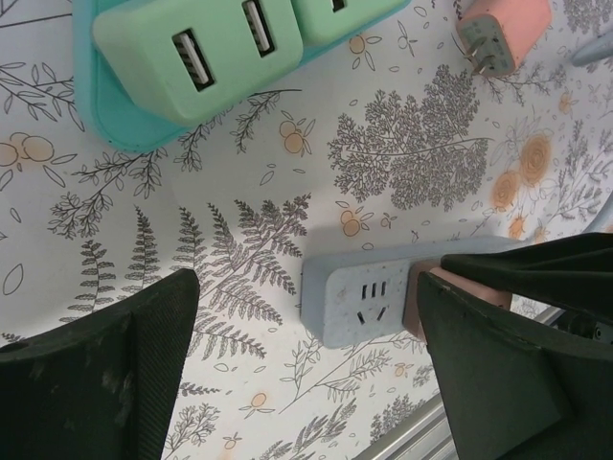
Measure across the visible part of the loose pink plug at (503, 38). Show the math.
True size ≈ 4.4 cm
Edges: (460, 38), (538, 38)
Apparent size = 538 - 460 = 78 px
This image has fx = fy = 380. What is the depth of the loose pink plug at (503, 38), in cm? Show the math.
Depth = focal length · true size / apparent size = 380 · 4.4 / 78 = 21.4 cm
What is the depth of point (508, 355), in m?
0.08
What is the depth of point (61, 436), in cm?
7.0
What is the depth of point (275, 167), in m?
0.18
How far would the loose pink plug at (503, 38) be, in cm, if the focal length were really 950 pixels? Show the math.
Depth = focal length · true size / apparent size = 950 · 4.4 / 78 = 53.6 cm
